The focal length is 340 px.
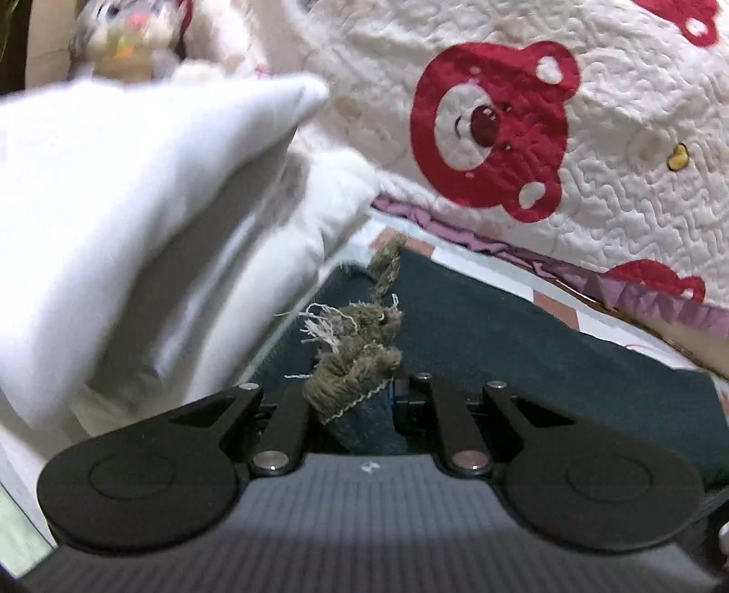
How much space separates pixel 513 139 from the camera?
0.37 metres

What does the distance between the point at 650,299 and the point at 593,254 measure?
0.13 metres

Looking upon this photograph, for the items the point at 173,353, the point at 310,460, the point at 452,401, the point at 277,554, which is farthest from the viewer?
the point at 173,353

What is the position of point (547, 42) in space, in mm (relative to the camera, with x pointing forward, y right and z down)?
(297, 222, -323)

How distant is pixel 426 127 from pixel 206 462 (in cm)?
43.3

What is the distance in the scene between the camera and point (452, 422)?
0.08 m

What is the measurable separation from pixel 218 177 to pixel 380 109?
33.8 centimetres

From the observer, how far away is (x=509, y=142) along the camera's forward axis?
37.2cm

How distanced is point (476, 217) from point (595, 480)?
1.359ft

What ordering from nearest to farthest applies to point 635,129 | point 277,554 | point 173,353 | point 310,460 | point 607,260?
point 277,554 → point 310,460 → point 173,353 → point 635,129 → point 607,260

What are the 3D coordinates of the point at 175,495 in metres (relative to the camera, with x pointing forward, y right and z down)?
(0.049, -0.036, 0.036)

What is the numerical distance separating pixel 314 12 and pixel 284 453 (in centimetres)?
53.2

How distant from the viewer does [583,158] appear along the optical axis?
1.149ft

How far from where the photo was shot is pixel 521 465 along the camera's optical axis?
0.194 ft

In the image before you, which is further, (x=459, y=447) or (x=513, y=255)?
(x=513, y=255)

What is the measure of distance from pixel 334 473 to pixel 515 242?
1.410 ft

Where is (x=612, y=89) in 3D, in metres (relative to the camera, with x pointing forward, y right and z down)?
(0.290, 0.305, -0.265)

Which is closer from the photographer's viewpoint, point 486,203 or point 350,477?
point 350,477

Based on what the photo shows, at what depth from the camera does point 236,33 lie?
1.239 ft

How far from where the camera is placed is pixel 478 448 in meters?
0.07

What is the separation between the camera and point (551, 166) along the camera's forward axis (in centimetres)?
36.9

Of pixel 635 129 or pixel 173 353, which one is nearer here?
pixel 173 353

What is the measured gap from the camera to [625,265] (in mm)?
390
